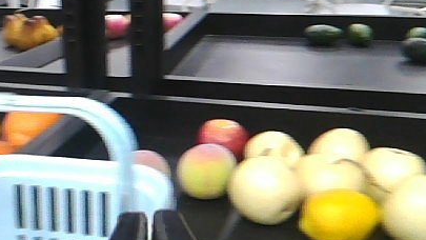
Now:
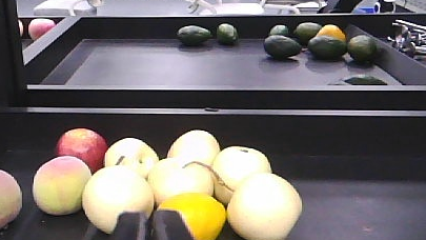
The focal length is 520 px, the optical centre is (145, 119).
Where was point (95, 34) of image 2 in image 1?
[221, 29]
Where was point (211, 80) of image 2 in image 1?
[347, 80]
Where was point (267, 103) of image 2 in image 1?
[414, 107]
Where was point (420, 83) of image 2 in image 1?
out of view
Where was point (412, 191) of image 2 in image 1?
out of view
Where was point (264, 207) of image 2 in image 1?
[424, 210]
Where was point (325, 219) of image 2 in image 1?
out of view
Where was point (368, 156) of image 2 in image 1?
out of view
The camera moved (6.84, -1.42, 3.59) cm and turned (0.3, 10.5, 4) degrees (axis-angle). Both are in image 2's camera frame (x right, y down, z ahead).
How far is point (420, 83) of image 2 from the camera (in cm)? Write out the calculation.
In image 1: out of view, so can't triangulate
Depth by eye ≈ 106.9 cm
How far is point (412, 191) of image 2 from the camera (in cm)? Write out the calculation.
In image 1: out of view, so can't triangulate
Depth by eye ≈ 71.2 cm
